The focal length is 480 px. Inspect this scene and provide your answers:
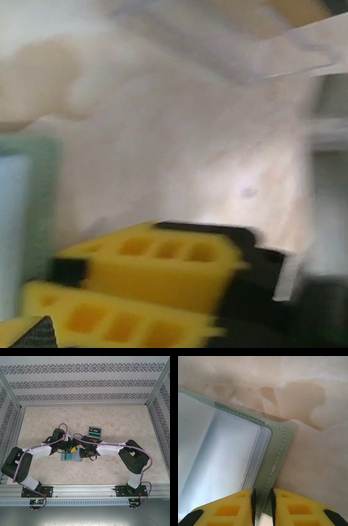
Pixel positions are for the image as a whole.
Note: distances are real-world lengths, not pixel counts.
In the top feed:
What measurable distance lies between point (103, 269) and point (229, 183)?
11.6cm

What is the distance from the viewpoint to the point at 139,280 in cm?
15.2

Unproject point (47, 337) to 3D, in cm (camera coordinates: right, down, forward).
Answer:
(-2.4, 3.1, 9.3)

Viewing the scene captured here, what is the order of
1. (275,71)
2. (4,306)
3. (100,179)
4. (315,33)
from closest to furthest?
(4,306), (100,179), (275,71), (315,33)

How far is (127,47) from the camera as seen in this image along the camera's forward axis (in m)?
0.17

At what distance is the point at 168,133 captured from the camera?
7.98 inches

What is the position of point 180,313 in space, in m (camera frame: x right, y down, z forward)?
(0.002, 0.037, 0.129)

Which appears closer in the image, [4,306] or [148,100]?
[4,306]

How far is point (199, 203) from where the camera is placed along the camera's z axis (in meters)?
0.24

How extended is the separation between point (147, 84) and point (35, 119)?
5.1cm

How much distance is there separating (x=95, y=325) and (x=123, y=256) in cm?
2.6

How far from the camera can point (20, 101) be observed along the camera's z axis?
0.470ft

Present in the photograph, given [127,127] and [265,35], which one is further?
[265,35]

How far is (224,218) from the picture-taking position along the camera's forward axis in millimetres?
262

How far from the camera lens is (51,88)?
0.494 feet

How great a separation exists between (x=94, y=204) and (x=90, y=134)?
0.03 m

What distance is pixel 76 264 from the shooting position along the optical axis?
0.16 m
